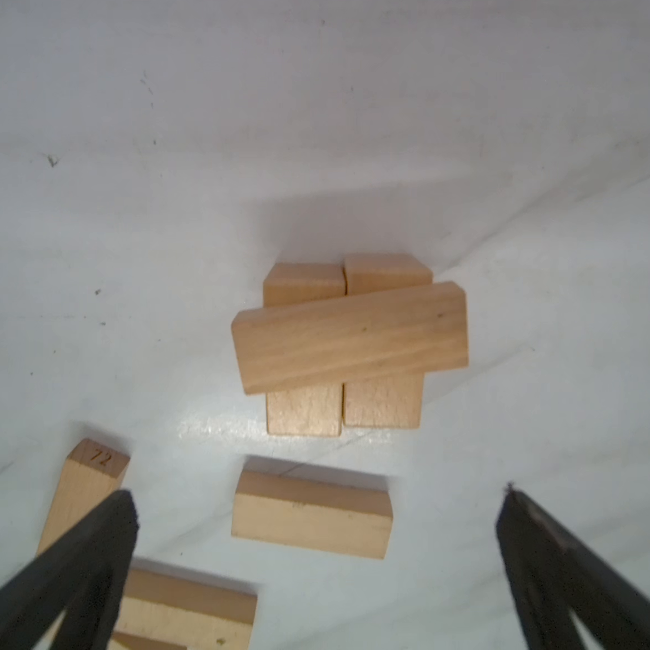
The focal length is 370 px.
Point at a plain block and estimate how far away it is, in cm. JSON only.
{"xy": [292, 512], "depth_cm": 17.5}
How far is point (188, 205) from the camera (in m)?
0.155
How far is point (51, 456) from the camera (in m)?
0.188
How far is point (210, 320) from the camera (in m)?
0.167
